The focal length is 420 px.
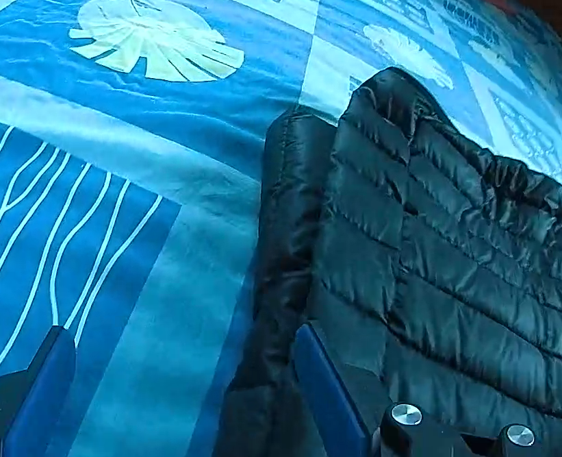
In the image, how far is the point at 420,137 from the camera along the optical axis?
26.0 cm

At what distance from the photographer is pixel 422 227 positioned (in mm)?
209

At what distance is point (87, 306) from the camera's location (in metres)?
0.163

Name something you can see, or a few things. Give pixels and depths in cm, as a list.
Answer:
- jacket (475, 261): 21.7 cm

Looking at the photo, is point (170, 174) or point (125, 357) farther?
point (170, 174)

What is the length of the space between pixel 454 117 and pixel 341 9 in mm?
197

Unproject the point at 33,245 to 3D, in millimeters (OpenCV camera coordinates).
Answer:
(-110, 8, 165)

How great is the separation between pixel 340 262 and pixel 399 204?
6.0 centimetres

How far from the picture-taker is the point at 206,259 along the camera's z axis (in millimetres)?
203

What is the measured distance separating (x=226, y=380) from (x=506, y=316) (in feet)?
0.501

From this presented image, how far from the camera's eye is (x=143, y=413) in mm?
150

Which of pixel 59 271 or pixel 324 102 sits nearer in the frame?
pixel 59 271

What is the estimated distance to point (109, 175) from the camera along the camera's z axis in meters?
0.204

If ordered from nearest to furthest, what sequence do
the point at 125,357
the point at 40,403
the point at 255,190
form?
the point at 40,403 < the point at 125,357 < the point at 255,190

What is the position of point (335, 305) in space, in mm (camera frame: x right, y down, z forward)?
(21, 29, 155)

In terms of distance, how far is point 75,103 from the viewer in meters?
0.221

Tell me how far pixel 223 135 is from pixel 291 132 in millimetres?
53

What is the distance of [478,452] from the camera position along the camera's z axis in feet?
0.251
